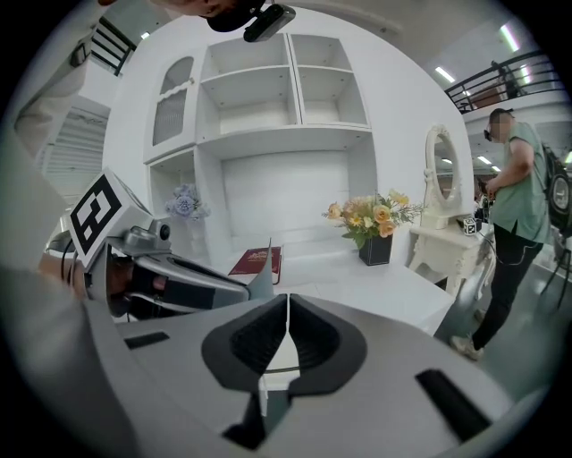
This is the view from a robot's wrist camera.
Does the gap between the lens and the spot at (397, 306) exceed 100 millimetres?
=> yes
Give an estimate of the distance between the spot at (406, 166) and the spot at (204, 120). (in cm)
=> Taking depth into account, the spot at (406, 166) and the spot at (204, 120) are 116.6 centimetres apart.
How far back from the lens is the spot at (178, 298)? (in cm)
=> From where the picture was taken, the spot at (178, 298) is about 8.1 centimetres away.
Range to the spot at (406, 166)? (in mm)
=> The spot at (406, 166) is at a depth of 675 millimetres.
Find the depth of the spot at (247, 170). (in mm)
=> The spot at (247, 170) has a depth from the camera of 650 millimetres.
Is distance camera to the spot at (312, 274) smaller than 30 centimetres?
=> no
